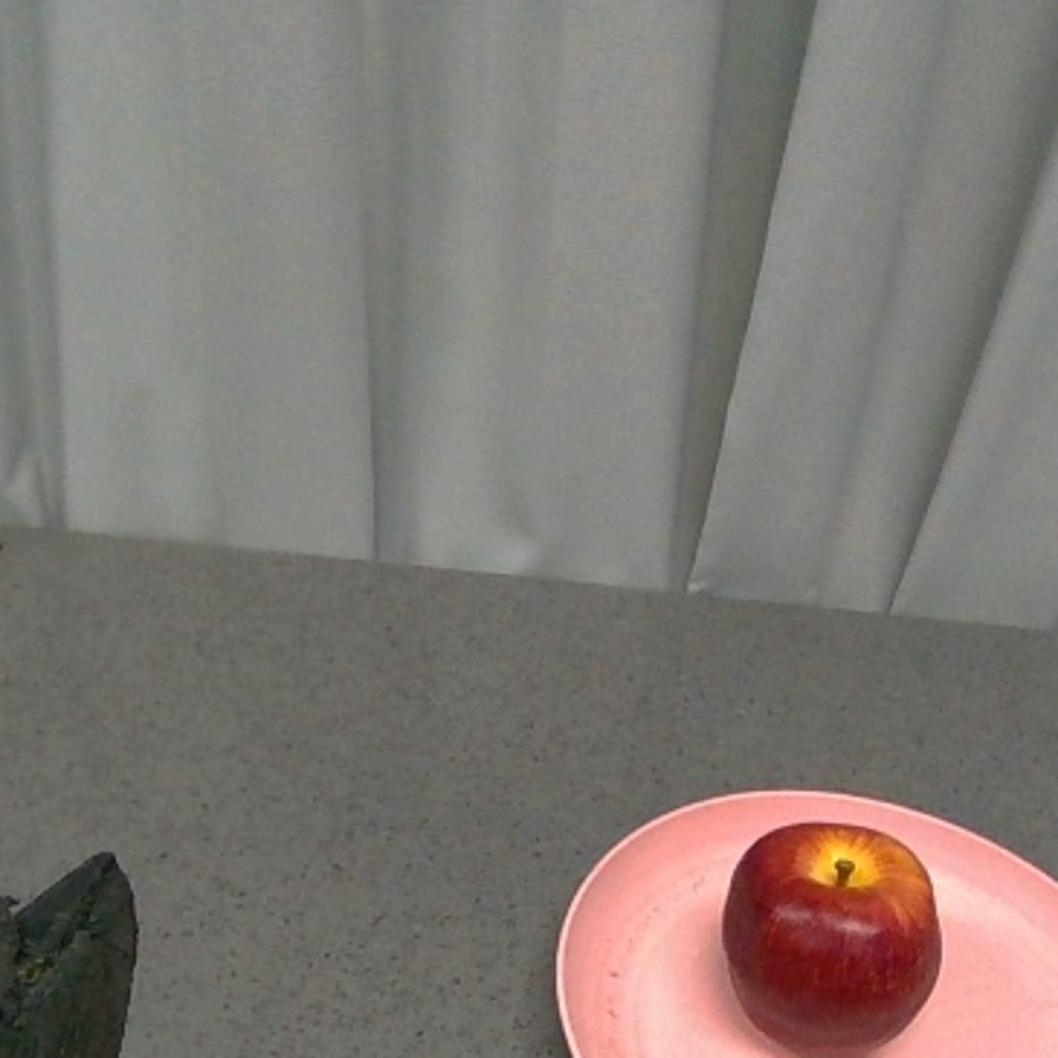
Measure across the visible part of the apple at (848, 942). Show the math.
Physical span ~ 7.4 cm
Edges: (723, 942), (940, 942)
Apparent span = 940 - 723 = 217 px
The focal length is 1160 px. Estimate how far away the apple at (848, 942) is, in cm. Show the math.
Depth = focal length * physical span / apparent span = 1160 * 7.4 / 217 = 39.6 cm
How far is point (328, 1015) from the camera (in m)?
0.441
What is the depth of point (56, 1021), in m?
0.083
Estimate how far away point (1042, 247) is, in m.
0.601
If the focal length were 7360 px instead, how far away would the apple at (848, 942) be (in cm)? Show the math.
Depth = focal length * physical span / apparent span = 7360 * 7.4 / 217 = 251.0 cm
